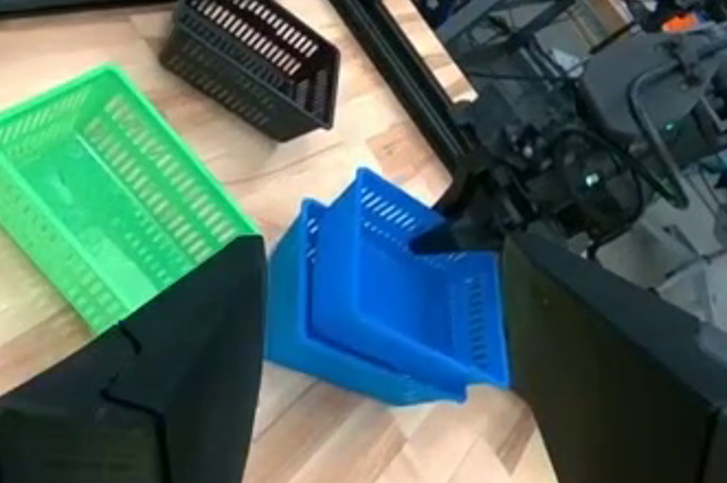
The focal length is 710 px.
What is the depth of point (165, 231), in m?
0.476
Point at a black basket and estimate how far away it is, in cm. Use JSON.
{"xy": [275, 95], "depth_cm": 57.6}
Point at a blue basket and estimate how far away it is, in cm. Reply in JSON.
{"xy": [299, 352], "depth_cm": 46.0}
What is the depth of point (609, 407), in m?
0.074
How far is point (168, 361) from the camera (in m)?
0.067
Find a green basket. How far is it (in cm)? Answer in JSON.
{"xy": [104, 198], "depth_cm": 46.3}
